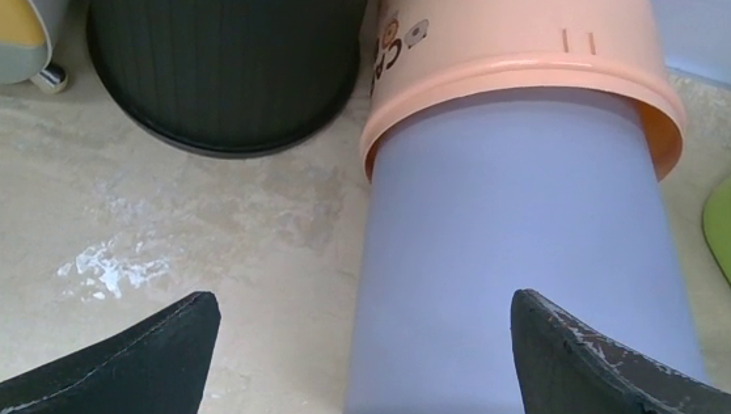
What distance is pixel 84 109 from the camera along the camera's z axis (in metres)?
0.482

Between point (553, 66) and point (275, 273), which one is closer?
point (553, 66)

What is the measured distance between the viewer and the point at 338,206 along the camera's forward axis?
509 millimetres

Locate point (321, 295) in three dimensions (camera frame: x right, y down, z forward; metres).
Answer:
(-0.036, 0.075, 0.482)

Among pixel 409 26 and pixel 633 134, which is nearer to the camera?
pixel 633 134

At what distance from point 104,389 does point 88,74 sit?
47.0 cm

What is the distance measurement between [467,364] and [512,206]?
8.9cm

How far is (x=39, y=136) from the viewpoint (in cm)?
46.6

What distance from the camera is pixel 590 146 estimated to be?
0.323m

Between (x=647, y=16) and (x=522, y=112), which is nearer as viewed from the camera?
(x=522, y=112)

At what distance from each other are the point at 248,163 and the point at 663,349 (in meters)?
0.355

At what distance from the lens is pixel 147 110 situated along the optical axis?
0.464m

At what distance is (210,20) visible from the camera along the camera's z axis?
341 mm

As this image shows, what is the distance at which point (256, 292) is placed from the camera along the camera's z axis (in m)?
0.469

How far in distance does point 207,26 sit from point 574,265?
254 mm

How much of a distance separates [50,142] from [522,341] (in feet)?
1.480

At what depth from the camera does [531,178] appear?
1.020ft

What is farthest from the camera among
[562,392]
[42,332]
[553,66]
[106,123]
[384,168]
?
[106,123]

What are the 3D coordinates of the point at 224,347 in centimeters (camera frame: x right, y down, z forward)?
(-11.1, 11.2, 45.2)

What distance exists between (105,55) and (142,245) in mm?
151

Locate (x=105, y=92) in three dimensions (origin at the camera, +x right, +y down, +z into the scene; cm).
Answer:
(-22.0, -9.7, 49.0)

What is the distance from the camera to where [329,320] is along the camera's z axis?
1.566 feet

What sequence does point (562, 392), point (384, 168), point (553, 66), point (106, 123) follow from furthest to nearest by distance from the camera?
point (106, 123)
point (384, 168)
point (553, 66)
point (562, 392)
